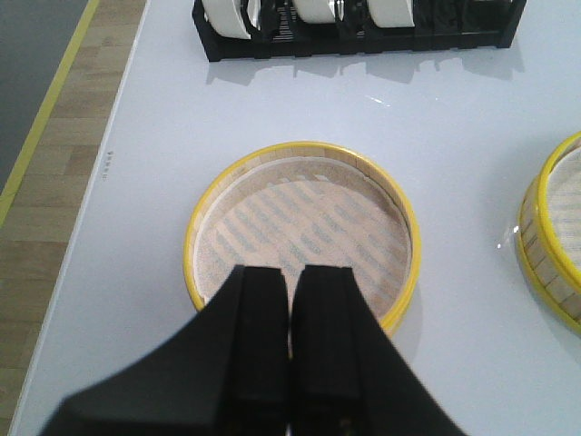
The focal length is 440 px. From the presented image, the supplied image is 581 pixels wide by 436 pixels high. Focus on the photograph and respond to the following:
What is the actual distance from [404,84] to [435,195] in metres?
0.166

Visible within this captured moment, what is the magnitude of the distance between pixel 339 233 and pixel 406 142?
155 millimetres

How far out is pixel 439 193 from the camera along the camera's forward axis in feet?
1.589

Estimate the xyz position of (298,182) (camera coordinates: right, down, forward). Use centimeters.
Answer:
(0.8, -1.7, 48.2)

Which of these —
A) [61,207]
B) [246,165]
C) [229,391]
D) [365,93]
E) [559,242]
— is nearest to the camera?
[229,391]

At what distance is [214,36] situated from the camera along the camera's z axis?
23.85 inches

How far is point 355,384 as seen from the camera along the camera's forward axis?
0.237 ft

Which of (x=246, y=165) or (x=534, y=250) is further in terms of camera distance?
(x=246, y=165)

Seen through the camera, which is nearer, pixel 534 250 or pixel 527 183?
pixel 534 250

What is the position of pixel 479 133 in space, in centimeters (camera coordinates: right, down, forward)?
(21.7, -7.4, 51.6)

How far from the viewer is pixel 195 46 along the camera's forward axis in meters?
0.654

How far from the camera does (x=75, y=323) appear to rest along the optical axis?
467 millimetres

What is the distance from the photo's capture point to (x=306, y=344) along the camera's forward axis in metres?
0.083

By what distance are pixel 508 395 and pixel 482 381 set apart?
2.2 centimetres

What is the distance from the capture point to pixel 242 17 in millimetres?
580

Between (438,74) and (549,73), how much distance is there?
13.0cm

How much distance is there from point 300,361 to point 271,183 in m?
0.408

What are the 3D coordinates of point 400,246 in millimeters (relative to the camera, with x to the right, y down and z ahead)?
(105, 46, 426)

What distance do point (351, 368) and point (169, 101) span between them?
58.3 centimetres

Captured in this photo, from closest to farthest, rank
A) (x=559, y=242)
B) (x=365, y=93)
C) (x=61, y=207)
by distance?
(x=559, y=242), (x=365, y=93), (x=61, y=207)

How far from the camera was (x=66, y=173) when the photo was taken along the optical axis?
5.541 ft

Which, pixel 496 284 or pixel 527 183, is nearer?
pixel 496 284

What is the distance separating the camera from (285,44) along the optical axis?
605mm
